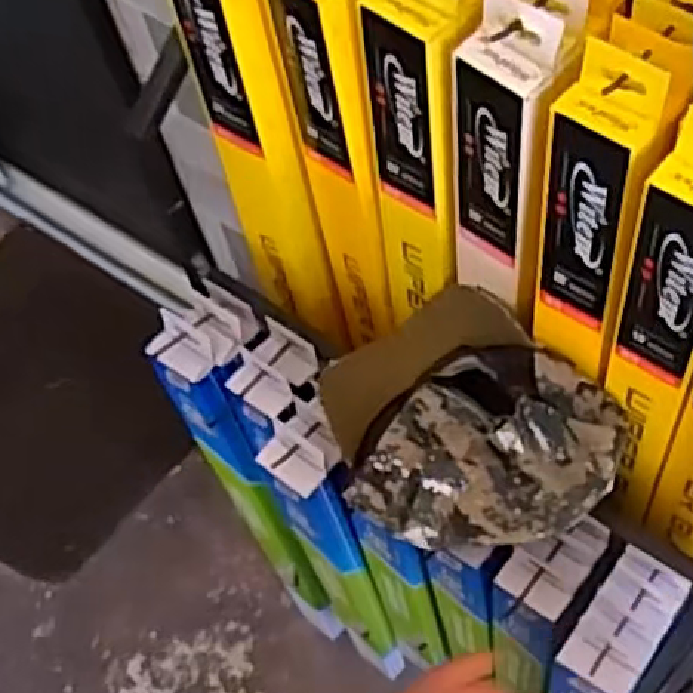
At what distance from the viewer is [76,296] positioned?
2.06 m

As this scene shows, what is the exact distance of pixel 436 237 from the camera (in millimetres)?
709

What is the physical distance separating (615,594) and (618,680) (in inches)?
2.46

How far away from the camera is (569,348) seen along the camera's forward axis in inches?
25.27

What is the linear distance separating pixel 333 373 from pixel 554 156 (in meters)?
0.27

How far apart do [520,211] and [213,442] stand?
1.352ft

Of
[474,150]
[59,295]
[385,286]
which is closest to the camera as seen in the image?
[474,150]

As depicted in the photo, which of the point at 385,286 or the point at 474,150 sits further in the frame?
the point at 385,286

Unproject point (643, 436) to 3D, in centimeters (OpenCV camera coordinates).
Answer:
(21.3, 6.3, 64.7)

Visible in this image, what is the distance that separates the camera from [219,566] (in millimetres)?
1517

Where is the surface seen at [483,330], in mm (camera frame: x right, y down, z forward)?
(107, -11, 722)

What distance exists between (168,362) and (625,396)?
37.5 cm

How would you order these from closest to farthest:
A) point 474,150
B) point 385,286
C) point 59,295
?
point 474,150, point 385,286, point 59,295

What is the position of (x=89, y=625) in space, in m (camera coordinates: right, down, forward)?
(-0.388, 0.432, 1.471)

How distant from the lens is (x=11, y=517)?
2.02 metres

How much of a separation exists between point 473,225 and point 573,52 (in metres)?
0.15

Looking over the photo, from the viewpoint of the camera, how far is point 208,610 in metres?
1.48

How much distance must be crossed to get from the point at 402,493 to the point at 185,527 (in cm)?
96.6

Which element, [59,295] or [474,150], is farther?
[59,295]

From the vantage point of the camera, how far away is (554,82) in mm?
545

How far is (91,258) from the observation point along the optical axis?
2.04 meters

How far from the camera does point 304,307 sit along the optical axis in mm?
875
